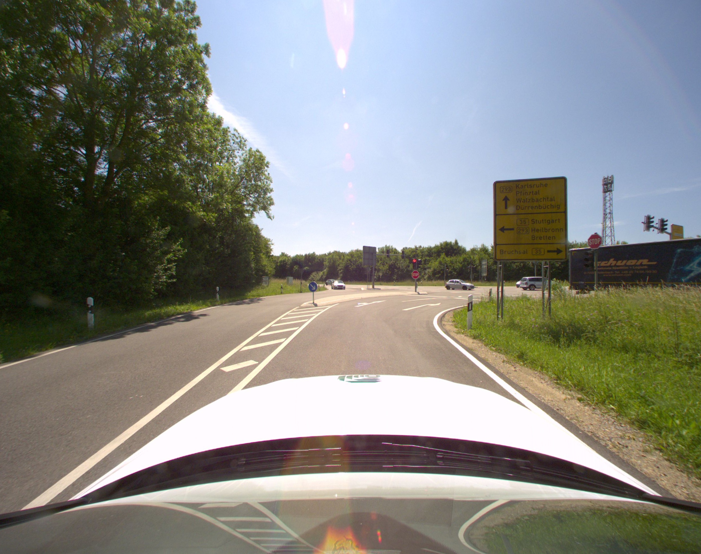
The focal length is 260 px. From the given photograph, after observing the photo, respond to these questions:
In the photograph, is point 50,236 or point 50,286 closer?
point 50,236

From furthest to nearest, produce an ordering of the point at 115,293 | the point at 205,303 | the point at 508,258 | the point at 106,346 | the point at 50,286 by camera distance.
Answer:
the point at 205,303
the point at 115,293
the point at 50,286
the point at 508,258
the point at 106,346

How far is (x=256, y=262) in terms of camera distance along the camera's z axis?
29309 mm

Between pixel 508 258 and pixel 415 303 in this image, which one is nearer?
pixel 508 258

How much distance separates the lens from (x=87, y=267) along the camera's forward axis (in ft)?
34.8

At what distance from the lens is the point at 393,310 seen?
12.2 metres

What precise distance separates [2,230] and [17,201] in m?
1.02

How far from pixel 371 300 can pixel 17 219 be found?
1596 cm

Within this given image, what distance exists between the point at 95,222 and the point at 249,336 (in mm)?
11102

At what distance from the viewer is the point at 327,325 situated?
8.31 meters

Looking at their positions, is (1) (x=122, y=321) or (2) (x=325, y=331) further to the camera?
(1) (x=122, y=321)

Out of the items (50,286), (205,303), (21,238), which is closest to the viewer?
(21,238)

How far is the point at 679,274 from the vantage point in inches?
648

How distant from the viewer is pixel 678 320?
16.9 feet

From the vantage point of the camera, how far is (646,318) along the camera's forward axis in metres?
5.69

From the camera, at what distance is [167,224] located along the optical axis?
16.5m

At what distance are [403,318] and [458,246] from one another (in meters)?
72.2

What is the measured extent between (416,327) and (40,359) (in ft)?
27.7

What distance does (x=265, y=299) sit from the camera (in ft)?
62.4

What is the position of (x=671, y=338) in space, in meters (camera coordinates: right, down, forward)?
(5.91, 1.16, 4.90)

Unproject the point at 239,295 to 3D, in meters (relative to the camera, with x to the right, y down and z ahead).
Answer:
(-10.25, 1.77, 23.15)

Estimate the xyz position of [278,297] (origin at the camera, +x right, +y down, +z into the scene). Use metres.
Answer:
(-6.20, 1.78, 21.27)

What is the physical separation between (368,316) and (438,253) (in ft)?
235
